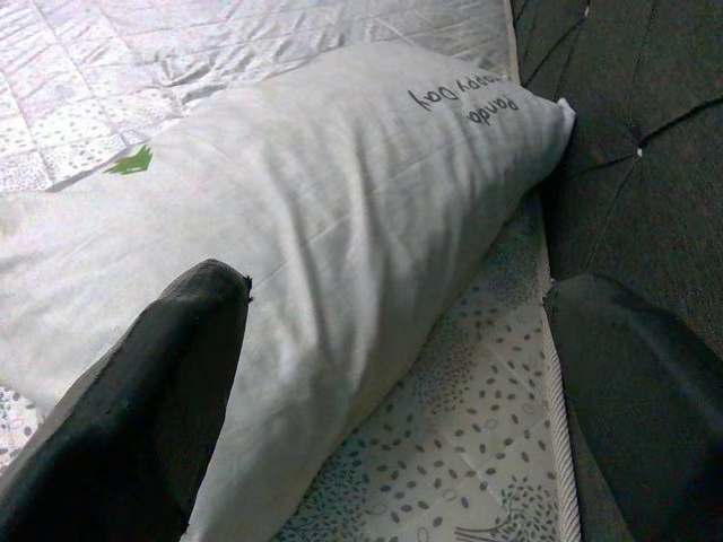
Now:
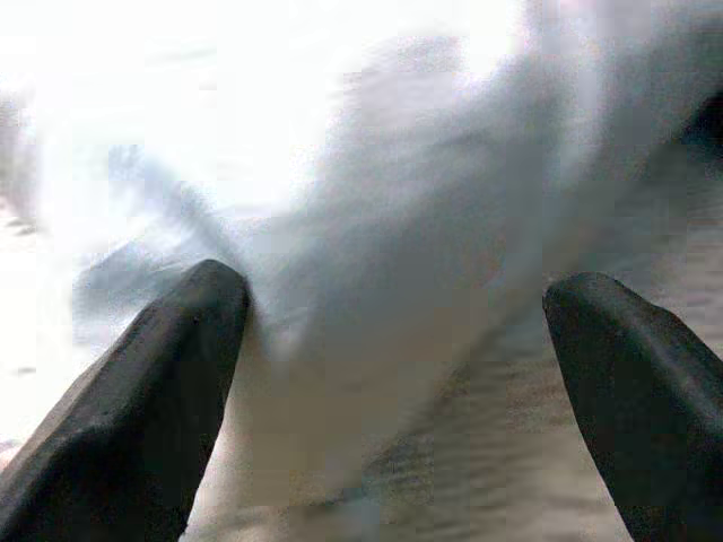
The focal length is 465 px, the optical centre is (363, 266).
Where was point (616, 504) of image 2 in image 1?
on the gripper
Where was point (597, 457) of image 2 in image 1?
on the gripper
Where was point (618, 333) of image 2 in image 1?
on the gripper
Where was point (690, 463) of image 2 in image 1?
on the gripper
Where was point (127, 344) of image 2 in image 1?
on the gripper
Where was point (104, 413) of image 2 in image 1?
on the gripper
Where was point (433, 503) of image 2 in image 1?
out of view
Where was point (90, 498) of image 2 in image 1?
on the gripper
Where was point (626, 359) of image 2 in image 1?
on the gripper
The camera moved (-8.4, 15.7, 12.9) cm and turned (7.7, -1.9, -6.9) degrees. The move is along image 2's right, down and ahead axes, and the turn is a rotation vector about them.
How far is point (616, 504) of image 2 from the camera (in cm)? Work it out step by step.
Match in image 1: it moves with the camera, so can't triangulate
Estimated depth ≈ 7.7 cm
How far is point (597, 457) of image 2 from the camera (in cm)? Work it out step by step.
Match in image 1: it moves with the camera, so can't triangulate
Estimated depth ≈ 8.3 cm
